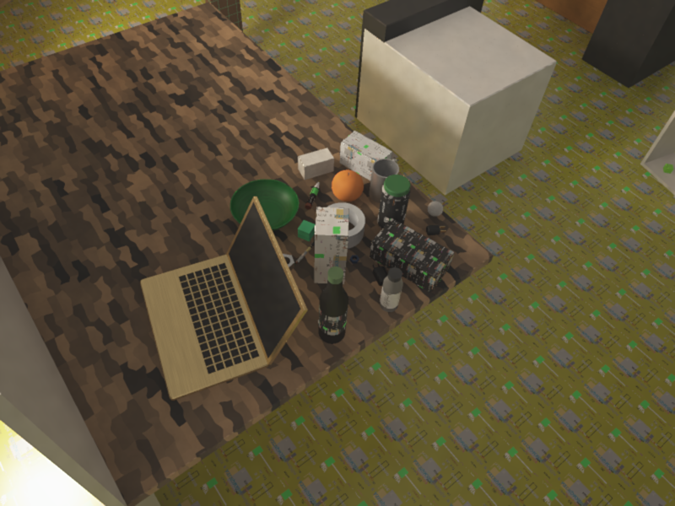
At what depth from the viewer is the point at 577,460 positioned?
1.83 meters

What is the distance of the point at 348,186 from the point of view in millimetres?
1431

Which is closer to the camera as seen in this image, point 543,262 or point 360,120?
point 543,262

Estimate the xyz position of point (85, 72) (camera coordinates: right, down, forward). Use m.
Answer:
(-0.795, -0.571, 1.776)

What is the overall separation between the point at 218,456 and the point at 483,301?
1124mm

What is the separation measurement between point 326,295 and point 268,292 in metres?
0.14

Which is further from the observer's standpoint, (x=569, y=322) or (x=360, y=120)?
(x=360, y=120)

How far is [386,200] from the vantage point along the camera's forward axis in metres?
1.35

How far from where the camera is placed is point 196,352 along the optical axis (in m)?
1.20

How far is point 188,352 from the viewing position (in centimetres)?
119.9

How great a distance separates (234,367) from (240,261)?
248 mm

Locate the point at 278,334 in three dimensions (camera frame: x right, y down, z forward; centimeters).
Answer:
(-12.2, 16.7, 115.3)

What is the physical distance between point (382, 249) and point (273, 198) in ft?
1.11

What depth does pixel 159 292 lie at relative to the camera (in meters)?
1.29

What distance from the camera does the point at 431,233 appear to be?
1.42 m

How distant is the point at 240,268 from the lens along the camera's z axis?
129.2 centimetres

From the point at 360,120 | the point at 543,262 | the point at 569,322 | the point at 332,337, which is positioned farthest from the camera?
the point at 360,120

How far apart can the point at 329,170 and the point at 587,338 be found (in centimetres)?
123.4

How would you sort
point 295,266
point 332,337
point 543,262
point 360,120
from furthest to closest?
point 360,120, point 543,262, point 295,266, point 332,337

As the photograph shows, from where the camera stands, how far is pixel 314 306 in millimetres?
1293

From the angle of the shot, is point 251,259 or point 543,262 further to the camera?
point 543,262

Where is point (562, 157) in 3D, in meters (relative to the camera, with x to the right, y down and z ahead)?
(1.075, -0.458, 2.690)

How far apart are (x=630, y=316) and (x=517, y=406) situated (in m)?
0.63
